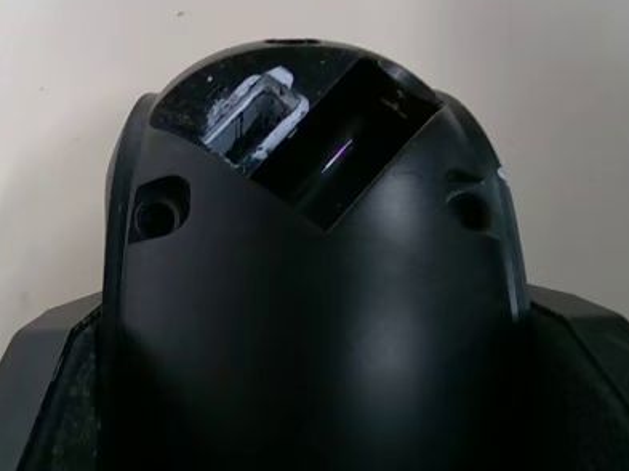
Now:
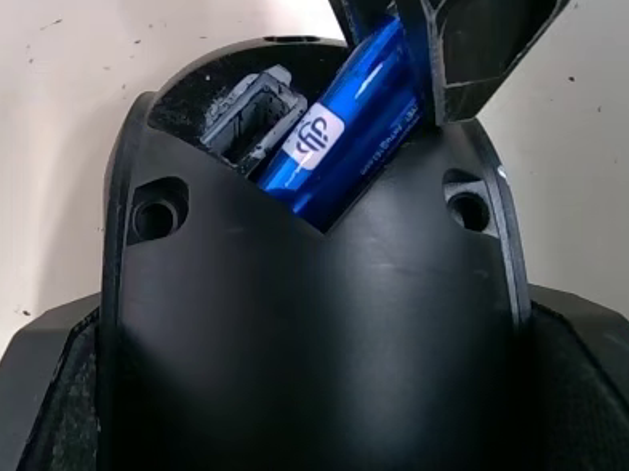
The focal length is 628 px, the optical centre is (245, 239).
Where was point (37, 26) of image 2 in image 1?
out of view
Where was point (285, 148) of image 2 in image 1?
moved
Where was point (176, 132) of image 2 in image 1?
on the gripper
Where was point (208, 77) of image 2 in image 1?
on the gripper
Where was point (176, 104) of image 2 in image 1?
on the gripper
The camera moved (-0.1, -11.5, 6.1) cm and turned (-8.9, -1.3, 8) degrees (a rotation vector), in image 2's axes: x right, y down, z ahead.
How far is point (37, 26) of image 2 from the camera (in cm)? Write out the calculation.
Match in image 1: out of view, so can't triangulate
Depth ≈ 12.6 cm
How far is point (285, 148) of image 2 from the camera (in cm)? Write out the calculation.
Match in image 1: it moved, so can't triangulate
Depth ≈ 8.4 cm
